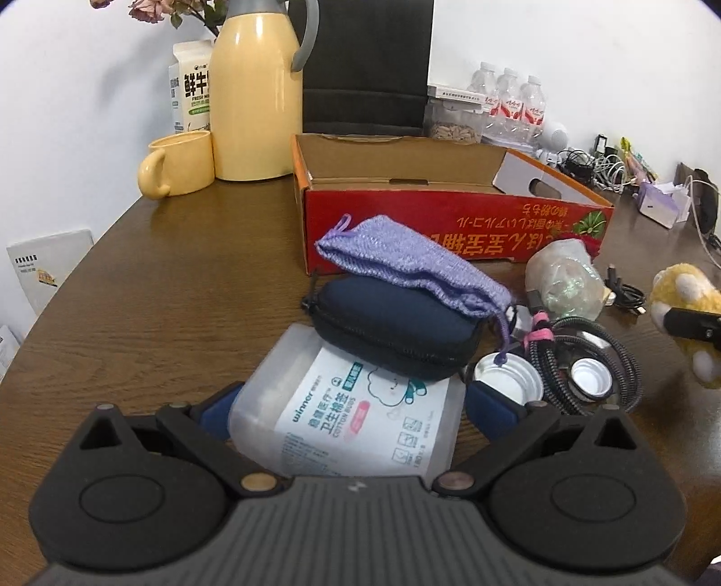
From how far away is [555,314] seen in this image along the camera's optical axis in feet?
0.684

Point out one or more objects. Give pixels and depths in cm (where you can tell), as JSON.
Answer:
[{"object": "purple knit pouch", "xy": [406, 266], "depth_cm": 14.0}, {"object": "dark blue zip case", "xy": [397, 325], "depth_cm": 12.2}, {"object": "yellow thermos", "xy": [257, 90], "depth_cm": 36.4}, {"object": "coiled black cable", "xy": [555, 375]}, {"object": "clear cotton-swab box", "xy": [356, 410]}]

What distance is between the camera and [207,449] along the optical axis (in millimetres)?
69

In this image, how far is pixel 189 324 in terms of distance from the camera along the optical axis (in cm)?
21.1

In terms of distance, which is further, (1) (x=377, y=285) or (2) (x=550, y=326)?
(2) (x=550, y=326)

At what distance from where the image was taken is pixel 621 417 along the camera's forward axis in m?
0.071

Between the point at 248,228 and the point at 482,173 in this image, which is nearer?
the point at 248,228

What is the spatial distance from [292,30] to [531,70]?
1.879 ft

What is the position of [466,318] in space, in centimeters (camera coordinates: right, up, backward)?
(4.3, -0.7, -13.0)

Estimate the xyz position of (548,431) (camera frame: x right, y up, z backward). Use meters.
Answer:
(0.052, -0.036, -0.077)

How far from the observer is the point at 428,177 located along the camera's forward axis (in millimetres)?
459

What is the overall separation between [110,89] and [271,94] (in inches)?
19.29

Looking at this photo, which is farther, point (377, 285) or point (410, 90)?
point (410, 90)

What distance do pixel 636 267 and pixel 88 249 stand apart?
1.168 meters

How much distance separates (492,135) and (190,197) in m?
0.590

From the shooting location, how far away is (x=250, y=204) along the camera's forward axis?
1.221 feet

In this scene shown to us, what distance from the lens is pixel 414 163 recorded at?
1.447 feet

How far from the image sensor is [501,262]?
0.964ft
